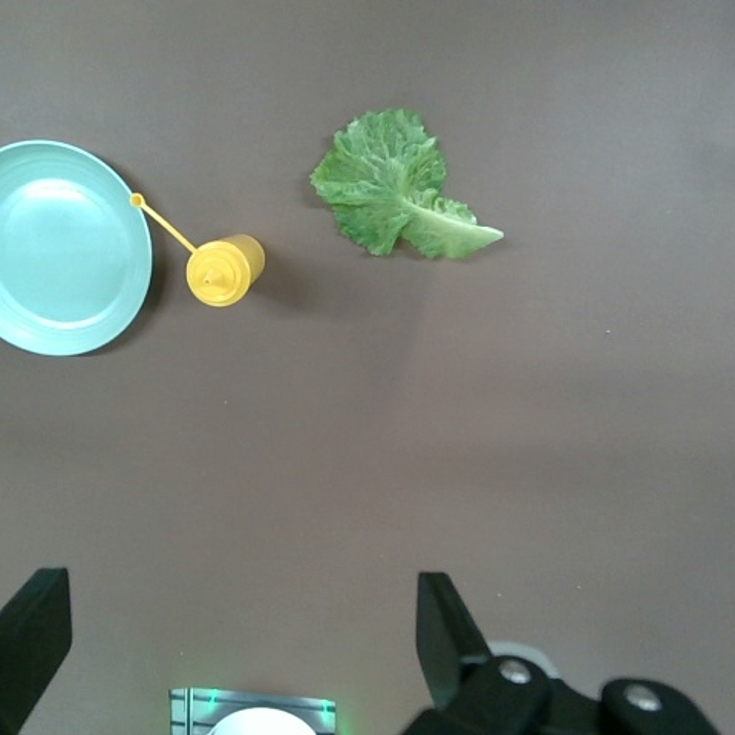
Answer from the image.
Measured against the claw, the lettuce leaf lies right.
The forward distance from the fingertips along the tool axis to the lettuce leaf is 38.8 cm.
